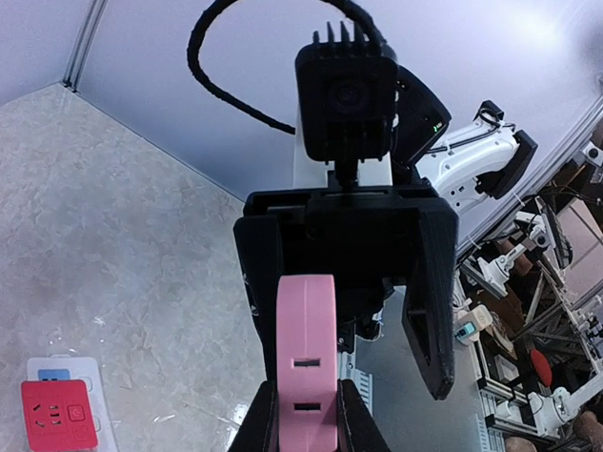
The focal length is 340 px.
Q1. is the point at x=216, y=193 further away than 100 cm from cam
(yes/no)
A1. no

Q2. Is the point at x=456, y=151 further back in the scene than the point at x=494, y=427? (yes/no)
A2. no

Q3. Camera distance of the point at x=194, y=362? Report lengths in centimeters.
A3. Depth: 38.7 cm.

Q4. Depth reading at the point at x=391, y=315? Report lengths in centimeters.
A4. Looks like 71.3 cm.

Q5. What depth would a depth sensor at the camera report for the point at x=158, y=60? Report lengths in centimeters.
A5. Around 61.2 cm.

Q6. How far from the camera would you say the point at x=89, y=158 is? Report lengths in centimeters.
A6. Roughly 50.3 cm from the viewpoint.

